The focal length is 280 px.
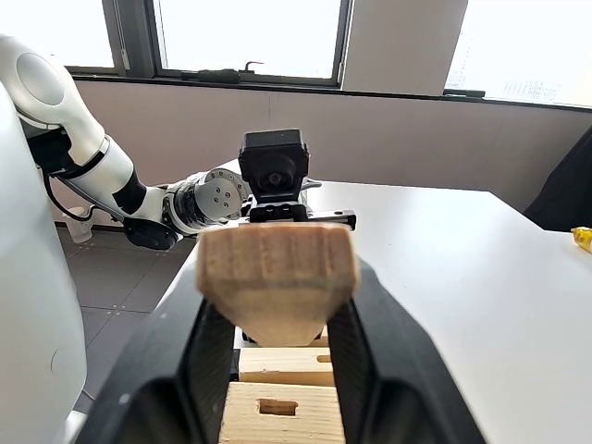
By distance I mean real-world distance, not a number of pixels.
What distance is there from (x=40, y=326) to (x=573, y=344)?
0.60 metres

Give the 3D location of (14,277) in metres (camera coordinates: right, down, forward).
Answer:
(-0.196, 0.028, 0.197)

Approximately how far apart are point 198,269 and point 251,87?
1395 mm

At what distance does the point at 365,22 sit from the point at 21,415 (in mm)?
1469

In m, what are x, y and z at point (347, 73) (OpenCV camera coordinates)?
(0.249, -0.720, 1.234)

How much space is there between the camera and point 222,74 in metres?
1.29

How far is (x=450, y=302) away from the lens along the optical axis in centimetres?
43.0

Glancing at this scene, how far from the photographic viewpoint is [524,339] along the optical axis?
0.38 meters

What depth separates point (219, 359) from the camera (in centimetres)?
7.7

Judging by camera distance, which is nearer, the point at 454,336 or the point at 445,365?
the point at 445,365

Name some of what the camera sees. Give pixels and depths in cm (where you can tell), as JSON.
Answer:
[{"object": "wall", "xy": [416, 139]}, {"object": "wooden bar", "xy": [277, 274], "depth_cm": 6.1}, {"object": "windows", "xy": [249, 32]}]

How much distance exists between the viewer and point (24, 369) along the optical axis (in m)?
0.20

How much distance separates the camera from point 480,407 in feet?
0.98

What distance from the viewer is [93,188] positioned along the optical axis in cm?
32.5

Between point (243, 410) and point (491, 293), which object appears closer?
point (243, 410)

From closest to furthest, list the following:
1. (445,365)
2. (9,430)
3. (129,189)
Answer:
(445,365), (9,430), (129,189)

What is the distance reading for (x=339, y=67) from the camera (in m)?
1.30

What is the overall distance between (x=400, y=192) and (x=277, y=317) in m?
0.78
